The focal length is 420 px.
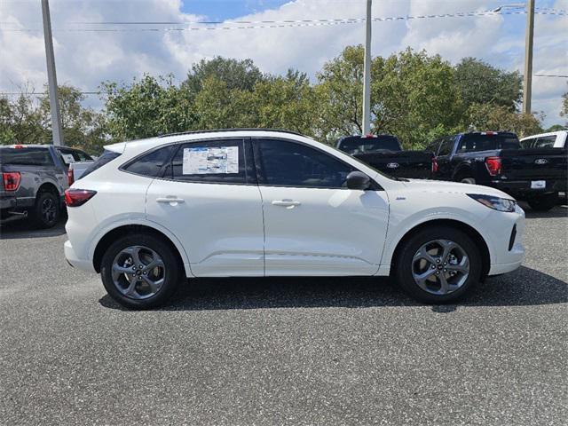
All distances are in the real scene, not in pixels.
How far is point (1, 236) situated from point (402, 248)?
8.00 meters

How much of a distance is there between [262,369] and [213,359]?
1.31ft

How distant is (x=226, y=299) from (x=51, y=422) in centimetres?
207

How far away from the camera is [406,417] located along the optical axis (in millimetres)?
2430

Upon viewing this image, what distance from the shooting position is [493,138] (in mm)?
10055

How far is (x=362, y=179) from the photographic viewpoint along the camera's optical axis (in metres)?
3.88

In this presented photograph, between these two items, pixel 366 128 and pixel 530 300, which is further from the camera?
pixel 366 128

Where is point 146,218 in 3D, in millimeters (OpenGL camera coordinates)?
(-1294, -54, -3969)

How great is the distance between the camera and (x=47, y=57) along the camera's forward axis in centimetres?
1405

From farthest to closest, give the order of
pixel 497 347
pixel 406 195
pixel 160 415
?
pixel 406 195 → pixel 497 347 → pixel 160 415

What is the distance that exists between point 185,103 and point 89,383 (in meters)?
16.2

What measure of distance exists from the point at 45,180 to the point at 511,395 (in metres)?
9.29

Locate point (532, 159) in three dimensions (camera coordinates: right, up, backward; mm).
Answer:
(4683, 1014, -7938)

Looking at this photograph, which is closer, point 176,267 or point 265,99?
point 176,267

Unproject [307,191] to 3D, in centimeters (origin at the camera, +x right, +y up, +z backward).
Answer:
(22, 21, -397)

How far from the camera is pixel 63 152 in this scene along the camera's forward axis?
10352mm

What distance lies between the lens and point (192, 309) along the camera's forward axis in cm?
410

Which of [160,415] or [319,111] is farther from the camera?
[319,111]

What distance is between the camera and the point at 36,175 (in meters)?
8.75

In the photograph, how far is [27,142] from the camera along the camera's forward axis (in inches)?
1015

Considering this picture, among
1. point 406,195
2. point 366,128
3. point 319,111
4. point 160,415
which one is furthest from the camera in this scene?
point 319,111

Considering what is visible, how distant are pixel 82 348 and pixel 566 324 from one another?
4.01 meters

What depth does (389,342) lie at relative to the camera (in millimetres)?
3312
